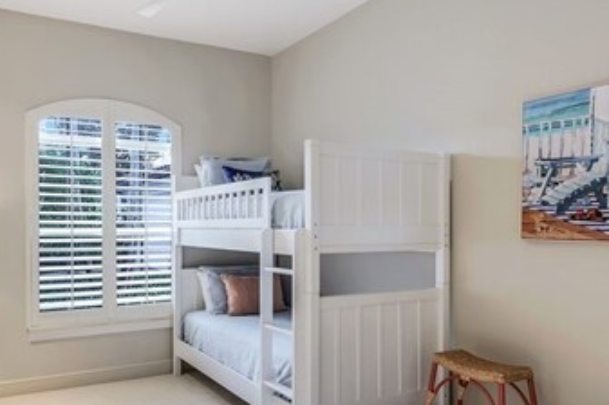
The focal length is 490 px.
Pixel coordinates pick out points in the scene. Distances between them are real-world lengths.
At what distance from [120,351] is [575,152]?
11.0ft

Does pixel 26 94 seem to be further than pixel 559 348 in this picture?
Yes

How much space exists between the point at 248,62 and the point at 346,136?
4.61ft

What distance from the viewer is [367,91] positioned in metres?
3.78

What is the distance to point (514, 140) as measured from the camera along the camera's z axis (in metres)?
2.87

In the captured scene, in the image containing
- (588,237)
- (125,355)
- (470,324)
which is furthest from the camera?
(125,355)

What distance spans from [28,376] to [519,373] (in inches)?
128

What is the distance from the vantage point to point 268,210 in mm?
2817

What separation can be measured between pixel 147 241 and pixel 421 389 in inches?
93.1

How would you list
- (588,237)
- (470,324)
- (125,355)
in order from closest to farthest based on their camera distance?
(588,237) → (470,324) → (125,355)

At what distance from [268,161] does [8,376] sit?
274cm

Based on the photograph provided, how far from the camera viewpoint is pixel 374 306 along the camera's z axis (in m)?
2.80

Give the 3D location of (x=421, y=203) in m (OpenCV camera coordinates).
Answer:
(0.65, 0.02, 3.03)

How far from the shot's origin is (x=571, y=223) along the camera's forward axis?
2.58 meters

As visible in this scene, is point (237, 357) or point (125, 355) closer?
point (237, 357)

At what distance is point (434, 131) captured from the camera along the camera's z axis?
3.29m

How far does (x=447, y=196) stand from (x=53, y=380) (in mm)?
3120

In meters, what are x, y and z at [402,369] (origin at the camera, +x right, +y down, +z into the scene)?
(0.53, 0.96, 2.89)

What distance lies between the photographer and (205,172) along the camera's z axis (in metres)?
4.00

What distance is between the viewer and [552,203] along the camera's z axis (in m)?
2.66

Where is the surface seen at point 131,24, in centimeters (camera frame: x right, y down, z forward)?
(-141, -142, 385)

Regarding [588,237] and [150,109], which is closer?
[588,237]

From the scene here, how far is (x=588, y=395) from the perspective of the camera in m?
2.53
